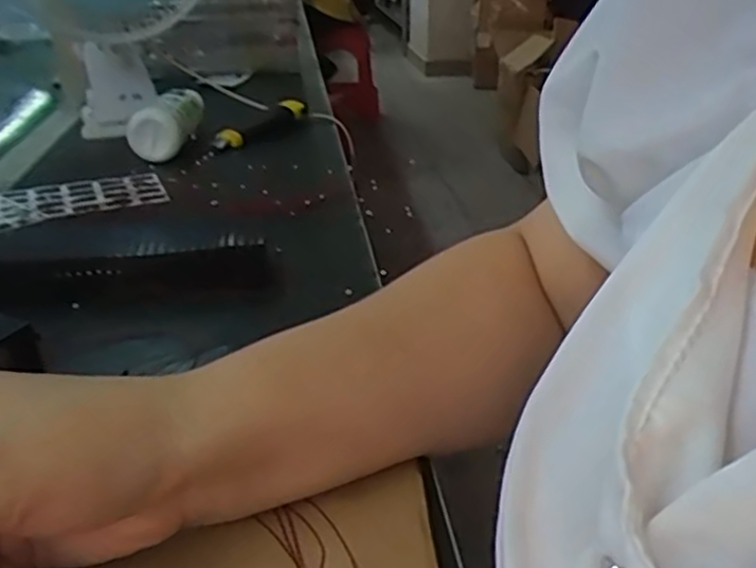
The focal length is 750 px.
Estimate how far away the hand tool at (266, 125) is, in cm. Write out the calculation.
Edges: (212, 148), (305, 103)
Physical span across the view ≈ 11.3 cm
Span in the image = √((305 - 212)² + (148 - 103)²) = 103 px
Depth = focal length · physical span / span in the image = 750 · 11.3 / 103 = 82.3 cm
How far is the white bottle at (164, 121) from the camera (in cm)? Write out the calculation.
Edges: (197, 92), (135, 154)
Physical span across the view ≈ 9.1 cm
Span in the image = √((197 - 135)² + (154 - 92)²) = 88 px
Depth = focal length · physical span / span in the image = 750 · 9.1 / 88 = 77.6 cm
